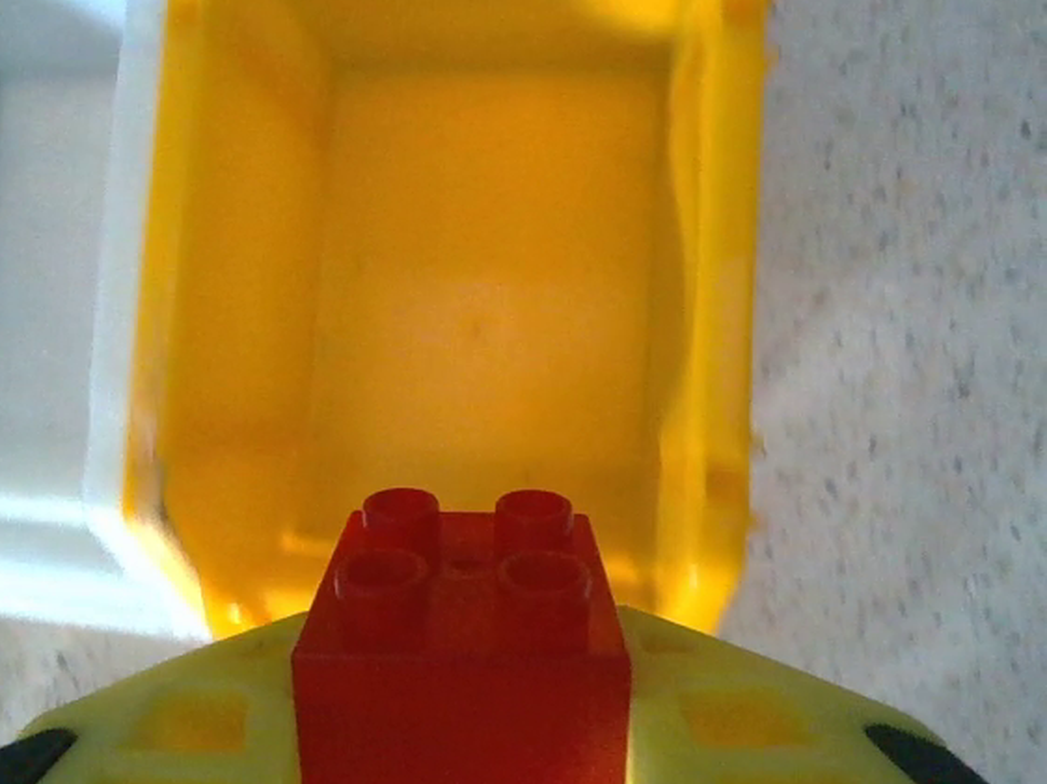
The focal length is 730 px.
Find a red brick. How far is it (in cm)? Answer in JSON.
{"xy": [461, 662], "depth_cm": 6.8}
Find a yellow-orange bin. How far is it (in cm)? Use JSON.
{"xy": [489, 317], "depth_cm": 21.4}
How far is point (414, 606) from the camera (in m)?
0.072
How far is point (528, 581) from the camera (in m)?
0.075
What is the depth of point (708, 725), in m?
0.070
